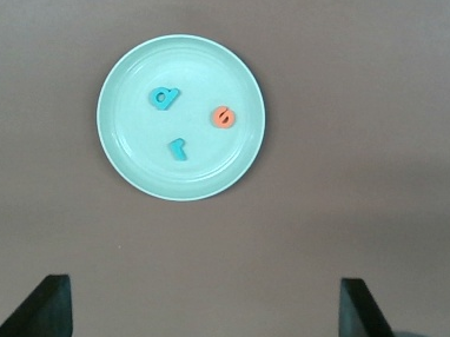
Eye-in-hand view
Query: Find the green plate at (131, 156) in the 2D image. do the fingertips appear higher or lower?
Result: lower
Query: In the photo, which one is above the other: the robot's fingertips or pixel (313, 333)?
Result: the robot's fingertips
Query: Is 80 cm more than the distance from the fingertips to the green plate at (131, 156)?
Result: yes
